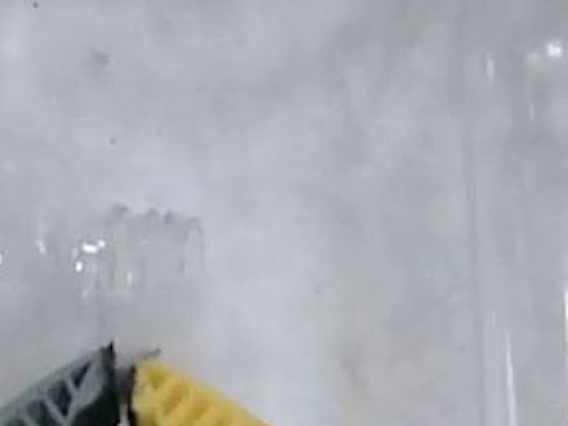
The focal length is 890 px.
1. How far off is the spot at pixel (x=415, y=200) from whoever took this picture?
0.157 m
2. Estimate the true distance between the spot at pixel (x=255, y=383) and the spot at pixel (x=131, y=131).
0.052 m
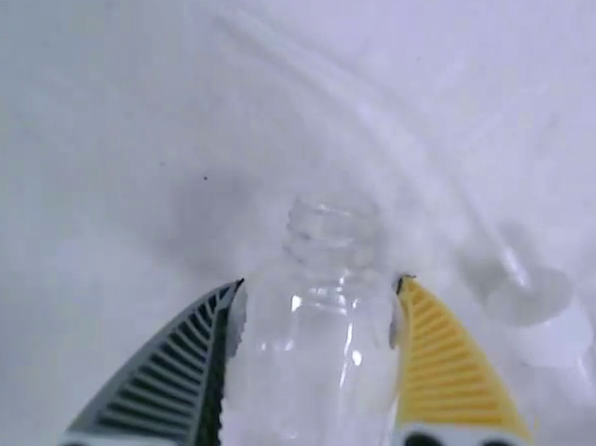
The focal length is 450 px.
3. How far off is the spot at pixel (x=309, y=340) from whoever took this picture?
0.137 m
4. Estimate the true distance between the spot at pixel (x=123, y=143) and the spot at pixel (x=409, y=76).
0.080 m
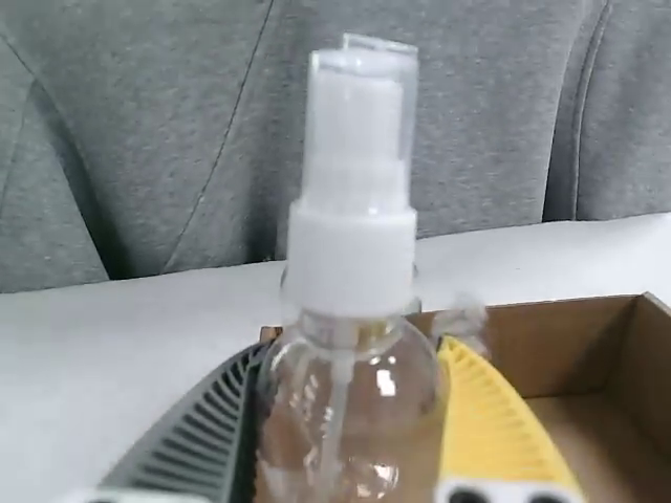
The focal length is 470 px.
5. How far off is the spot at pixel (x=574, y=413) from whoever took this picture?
0.209 m
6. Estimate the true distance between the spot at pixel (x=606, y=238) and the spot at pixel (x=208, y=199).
0.287 m
